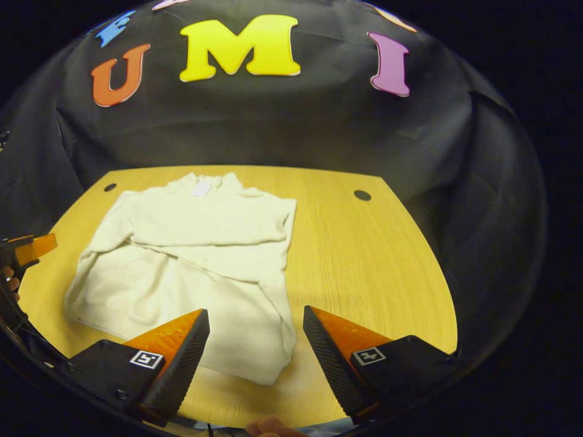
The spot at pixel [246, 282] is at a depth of 29.4 cm.
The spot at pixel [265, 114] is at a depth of 53.5 cm.
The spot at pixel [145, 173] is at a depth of 57.1 cm.
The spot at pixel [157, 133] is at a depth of 50.9 cm.
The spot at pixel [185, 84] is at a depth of 40.9 cm.
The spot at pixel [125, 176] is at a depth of 54.2 cm.
